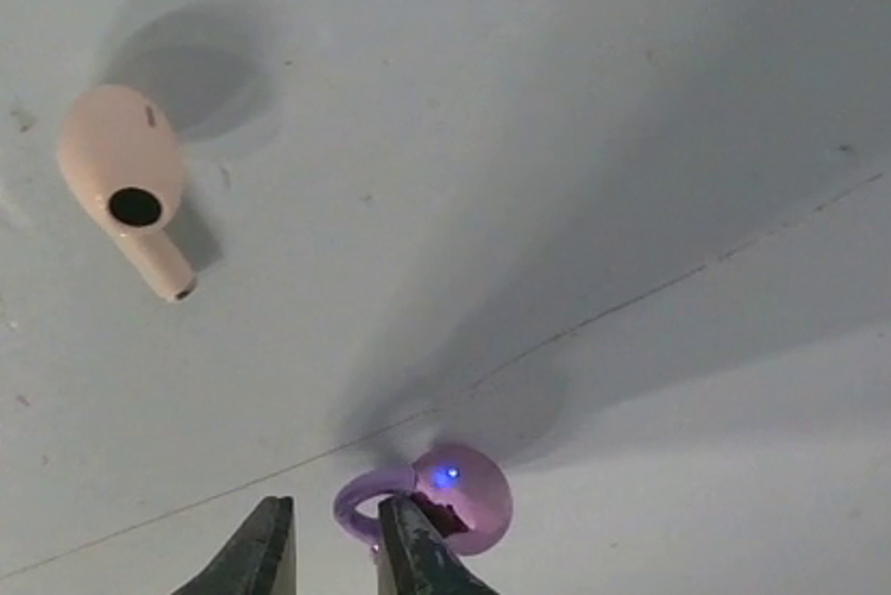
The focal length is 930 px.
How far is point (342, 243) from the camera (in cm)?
13.0
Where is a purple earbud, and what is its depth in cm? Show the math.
Pixel: (454, 477)
Edges: (343, 488), (512, 505)
Span in pixels = √((512 − 343)² + (505 − 488)²) = 170 px
Actual span ≈ 2.9 cm
Depth = focal length × actual span ÷ span in pixels = 930 × 2.9 ÷ 170 = 15.9 cm
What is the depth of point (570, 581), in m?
0.180
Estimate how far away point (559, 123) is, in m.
0.118
